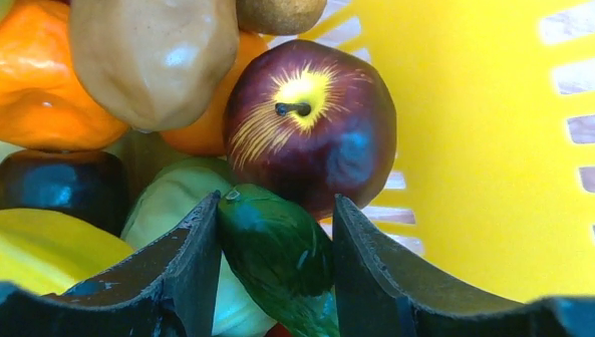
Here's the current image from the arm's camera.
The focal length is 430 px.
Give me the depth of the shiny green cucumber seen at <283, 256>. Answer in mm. 127
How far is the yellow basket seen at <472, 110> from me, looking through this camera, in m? 0.161
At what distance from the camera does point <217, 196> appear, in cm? 14.3
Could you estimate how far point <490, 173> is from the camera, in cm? 16.3
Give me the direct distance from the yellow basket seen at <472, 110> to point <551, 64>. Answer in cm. 3.3
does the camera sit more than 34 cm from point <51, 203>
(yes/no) No
